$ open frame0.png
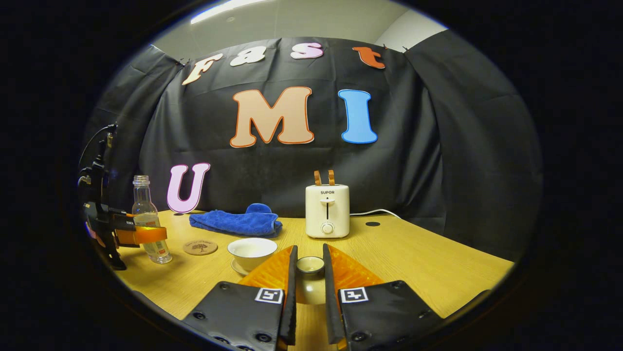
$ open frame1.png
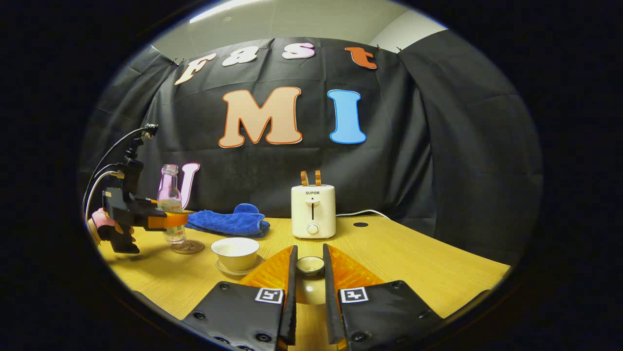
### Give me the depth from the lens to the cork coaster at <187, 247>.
approx. 260 mm

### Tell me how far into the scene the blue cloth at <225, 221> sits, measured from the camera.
approx. 438 mm

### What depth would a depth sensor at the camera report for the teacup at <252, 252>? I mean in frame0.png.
approx. 253 mm

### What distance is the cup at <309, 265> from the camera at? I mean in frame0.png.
approx. 120 mm

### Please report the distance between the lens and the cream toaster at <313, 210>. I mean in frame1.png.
approx. 436 mm

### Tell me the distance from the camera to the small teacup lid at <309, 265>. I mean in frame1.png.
approx. 121 mm

